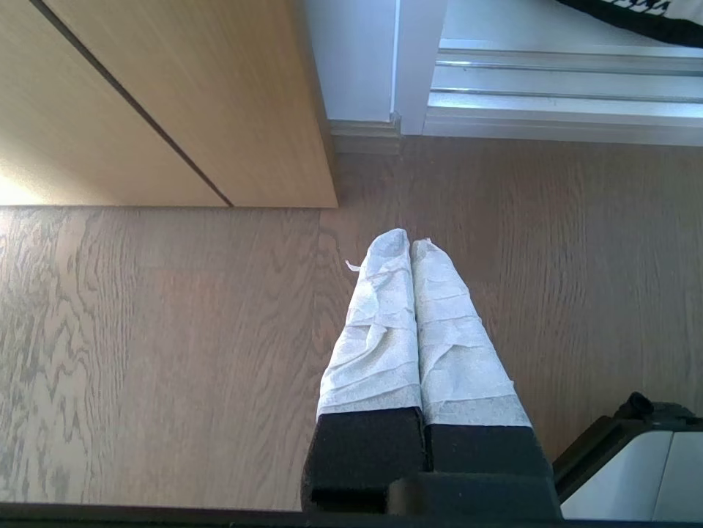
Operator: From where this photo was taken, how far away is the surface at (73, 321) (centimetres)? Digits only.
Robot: 72.7
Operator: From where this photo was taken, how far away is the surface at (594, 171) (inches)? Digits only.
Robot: 29.8
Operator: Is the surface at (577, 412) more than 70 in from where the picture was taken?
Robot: no
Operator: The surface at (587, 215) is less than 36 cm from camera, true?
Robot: no
